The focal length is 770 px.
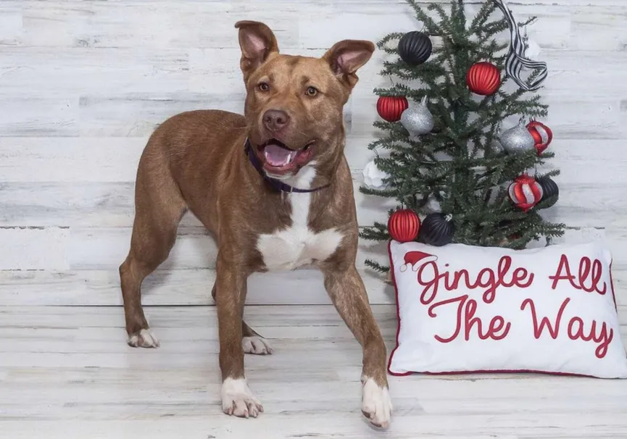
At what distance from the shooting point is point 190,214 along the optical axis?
145 inches

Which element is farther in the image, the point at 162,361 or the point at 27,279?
the point at 27,279

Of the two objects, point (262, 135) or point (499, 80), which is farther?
point (499, 80)

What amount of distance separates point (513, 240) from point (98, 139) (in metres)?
1.91

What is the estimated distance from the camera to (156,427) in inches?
91.0

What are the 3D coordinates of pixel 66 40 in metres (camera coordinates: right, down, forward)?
(-1.11, -0.81, 3.45)

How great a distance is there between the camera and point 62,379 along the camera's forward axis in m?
2.68

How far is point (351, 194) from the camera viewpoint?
2.68 metres

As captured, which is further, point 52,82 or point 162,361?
point 52,82

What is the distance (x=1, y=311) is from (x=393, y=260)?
1.84 m

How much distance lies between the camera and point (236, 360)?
8.16 ft

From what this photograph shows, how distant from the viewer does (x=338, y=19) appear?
11.4 ft

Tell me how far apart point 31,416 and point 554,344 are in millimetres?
1776

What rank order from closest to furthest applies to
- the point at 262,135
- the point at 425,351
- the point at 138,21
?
the point at 262,135 → the point at 425,351 → the point at 138,21

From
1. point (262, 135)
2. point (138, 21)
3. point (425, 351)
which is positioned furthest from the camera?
point (138, 21)

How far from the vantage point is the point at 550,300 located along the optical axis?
9.13 feet

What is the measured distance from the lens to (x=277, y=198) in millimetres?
2520

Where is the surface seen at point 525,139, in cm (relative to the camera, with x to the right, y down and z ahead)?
(81, -31, 294)

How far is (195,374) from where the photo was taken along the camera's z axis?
2.75m

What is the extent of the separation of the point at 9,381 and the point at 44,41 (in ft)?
5.20

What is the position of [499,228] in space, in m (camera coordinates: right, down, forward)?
(0.75, 0.04, 3.11)

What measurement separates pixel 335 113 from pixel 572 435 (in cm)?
123

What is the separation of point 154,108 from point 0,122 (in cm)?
70
